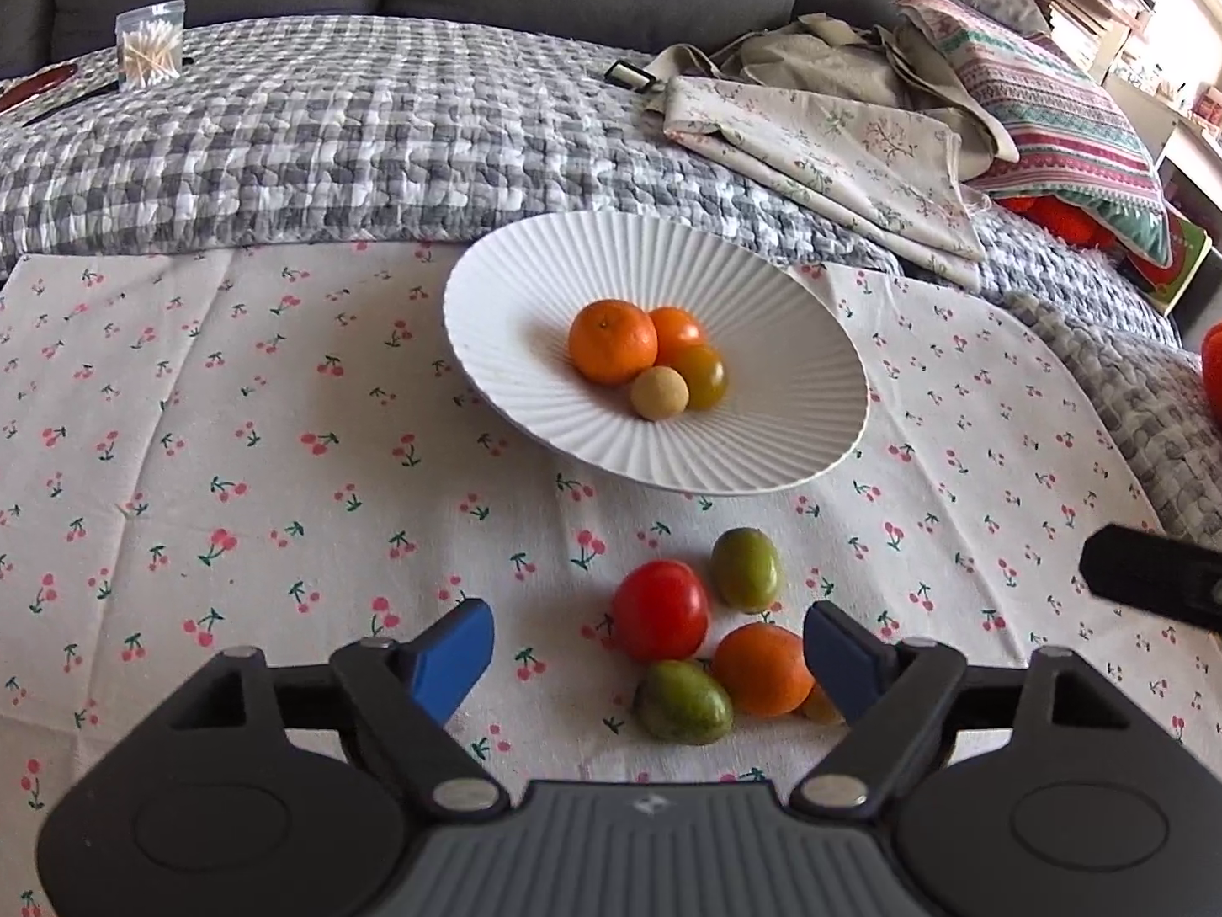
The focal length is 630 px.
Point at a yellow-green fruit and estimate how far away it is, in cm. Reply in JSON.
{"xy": [659, 392], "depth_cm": 28.7}
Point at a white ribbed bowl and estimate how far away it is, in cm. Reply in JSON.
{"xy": [790, 415], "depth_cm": 30.2}
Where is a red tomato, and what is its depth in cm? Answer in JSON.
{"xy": [659, 609], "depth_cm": 21.1}
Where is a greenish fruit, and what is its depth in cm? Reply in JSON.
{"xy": [682, 704], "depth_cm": 19.4}
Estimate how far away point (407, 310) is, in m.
0.315
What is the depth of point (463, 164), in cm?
35.7
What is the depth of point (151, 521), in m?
0.199
